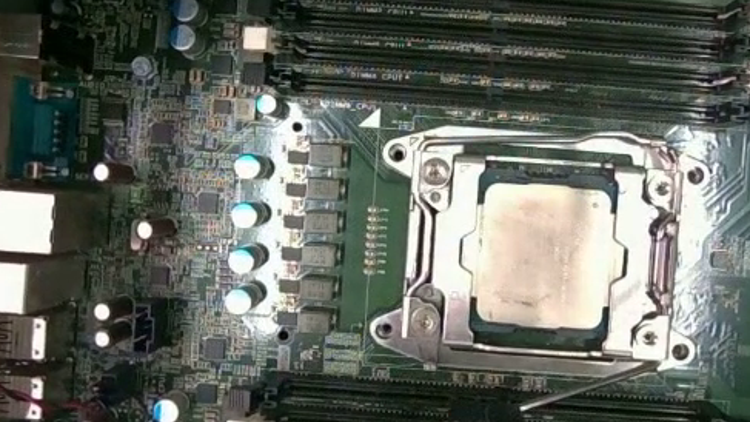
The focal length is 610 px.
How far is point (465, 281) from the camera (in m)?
0.189
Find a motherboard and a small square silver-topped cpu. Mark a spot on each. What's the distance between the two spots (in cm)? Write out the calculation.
Motherboard: at (402, 185), depth ~ 19.5 cm
Small square silver-topped cpu: at (545, 234), depth ~ 18.7 cm
Difference in the image plane ~ 4.7 cm
Depth difference = 19.5 - 18.7 = 0.8 cm
Total distance = sqrt(difference in the image plane**2 + depth difference**2) = sqrt(4.7**2 + 0.8**2) = 4.8 cm
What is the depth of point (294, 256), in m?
0.194
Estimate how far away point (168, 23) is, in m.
0.195
